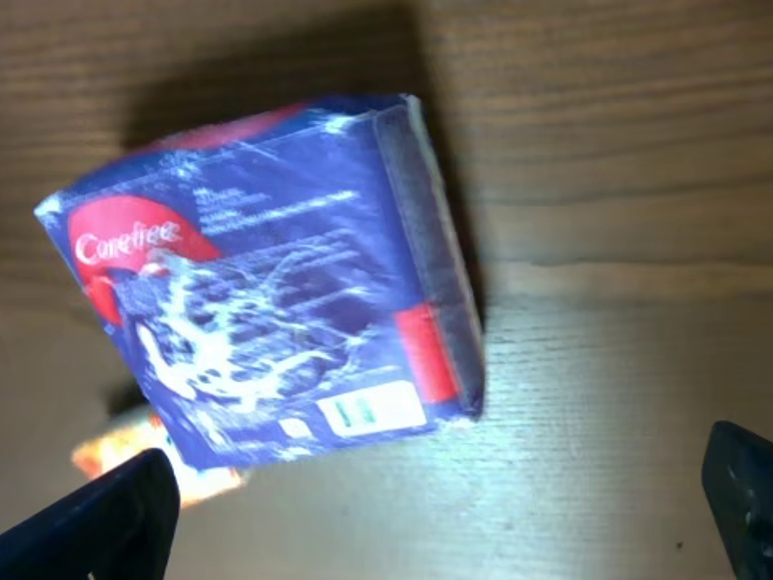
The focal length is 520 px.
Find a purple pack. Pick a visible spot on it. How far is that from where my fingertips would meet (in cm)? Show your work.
Where the fingertips would meet: at (422, 480), depth ~ 9.5 cm
Purple pack: at (255, 240), depth ~ 16.1 cm
Ahead = object depth - fingertip depth = 16.1 - 9.5 = 6.6 cm
Right of the fingertips ~ -5.2 cm
Down from the fingertips ~ -4.9 cm
Total distance = sqrt(ahead**2 + right**2 + down**2) = sqrt(6.6**2 + (-5.2)**2 + (-4.9)**2) = 9.7 cm
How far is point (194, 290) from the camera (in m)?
0.170
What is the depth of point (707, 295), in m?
0.212
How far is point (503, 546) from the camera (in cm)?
28.4
